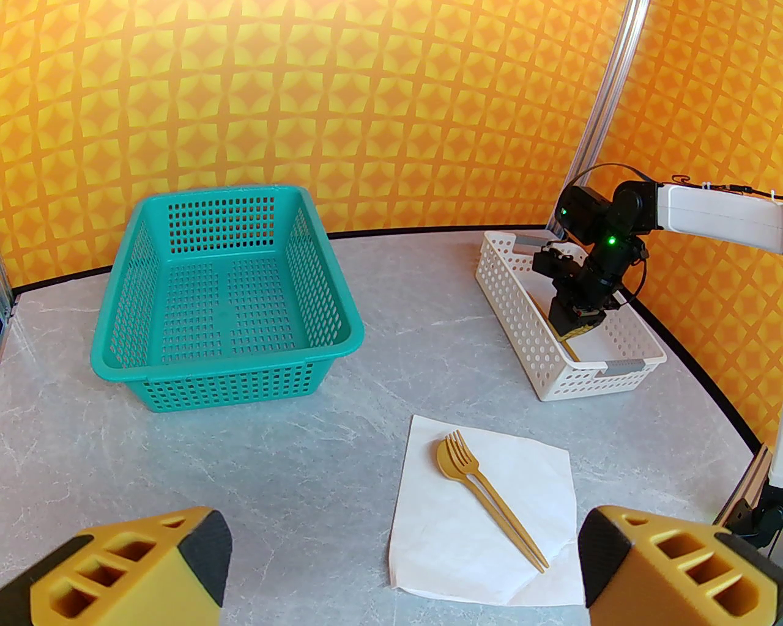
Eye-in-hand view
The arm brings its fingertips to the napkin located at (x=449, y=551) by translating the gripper 62 millimetres right, 255 millimetres down and 141 millimetres forward.
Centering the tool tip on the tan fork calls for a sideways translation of 85 millimetres right.
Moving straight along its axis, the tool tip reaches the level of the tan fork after 241 millimetres.
